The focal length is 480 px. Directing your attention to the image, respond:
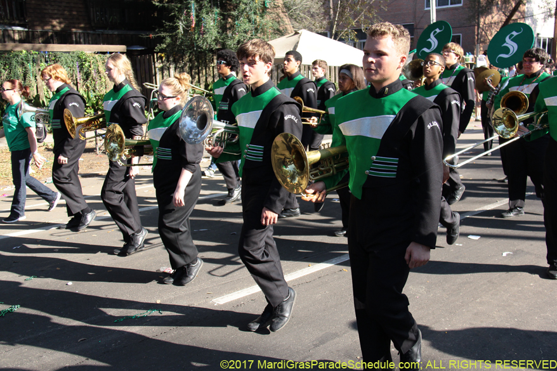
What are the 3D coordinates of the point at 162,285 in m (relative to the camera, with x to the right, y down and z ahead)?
(-1.12, 0.96, 4.57)

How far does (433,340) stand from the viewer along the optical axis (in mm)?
3413

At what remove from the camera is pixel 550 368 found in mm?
3041

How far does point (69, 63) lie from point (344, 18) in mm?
11339

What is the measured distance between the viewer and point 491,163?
10.3 m

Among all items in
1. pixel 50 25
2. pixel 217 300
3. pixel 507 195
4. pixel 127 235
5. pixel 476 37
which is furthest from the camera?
pixel 476 37

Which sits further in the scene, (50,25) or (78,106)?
(50,25)

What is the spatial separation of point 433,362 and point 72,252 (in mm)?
4245

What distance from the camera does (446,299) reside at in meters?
4.06

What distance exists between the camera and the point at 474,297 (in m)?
4.09

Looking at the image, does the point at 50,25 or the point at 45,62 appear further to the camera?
the point at 50,25

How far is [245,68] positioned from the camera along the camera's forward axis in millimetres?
3576

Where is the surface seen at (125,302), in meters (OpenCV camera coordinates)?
(-1.36, 1.04, 4.22)

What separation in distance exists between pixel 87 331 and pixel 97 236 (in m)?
2.62

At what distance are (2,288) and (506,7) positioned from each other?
33701 mm

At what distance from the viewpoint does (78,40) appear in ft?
61.9

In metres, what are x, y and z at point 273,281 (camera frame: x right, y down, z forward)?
(-0.04, 0.73, 3.62)

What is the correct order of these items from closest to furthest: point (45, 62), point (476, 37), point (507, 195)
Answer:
point (507, 195)
point (45, 62)
point (476, 37)

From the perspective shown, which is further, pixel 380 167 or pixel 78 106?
pixel 78 106

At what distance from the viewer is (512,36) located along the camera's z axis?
8281 mm

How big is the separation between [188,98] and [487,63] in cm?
1491

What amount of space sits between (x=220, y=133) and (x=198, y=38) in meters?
14.5

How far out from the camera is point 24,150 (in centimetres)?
674
